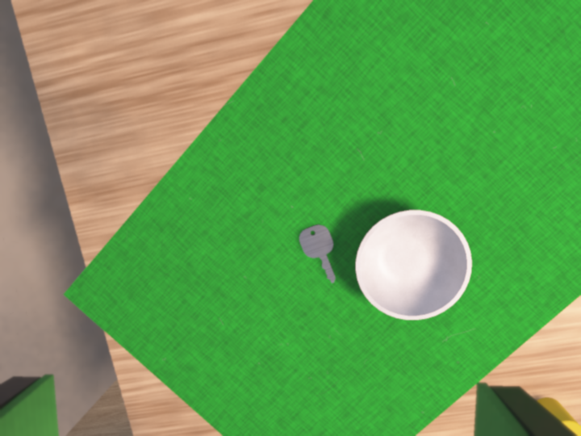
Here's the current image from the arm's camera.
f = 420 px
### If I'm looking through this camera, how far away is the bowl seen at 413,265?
It's 33.0 cm away.

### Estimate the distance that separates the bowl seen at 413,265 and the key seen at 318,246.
Roughly 7.6 cm in a straight line.

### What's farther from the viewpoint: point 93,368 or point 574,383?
Point 93,368 is further.

